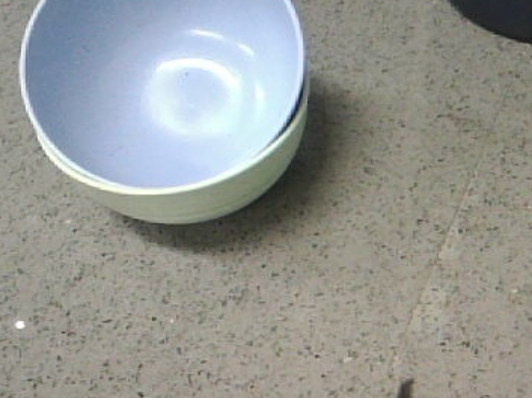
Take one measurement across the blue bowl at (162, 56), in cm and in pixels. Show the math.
Physical size ≈ 13.3 cm
Edge pixels: (20, 60), (305, 60)
Size in pixels = 305 - 20 = 285 px
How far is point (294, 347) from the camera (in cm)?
34.8
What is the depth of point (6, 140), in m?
0.428
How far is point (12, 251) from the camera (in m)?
0.385
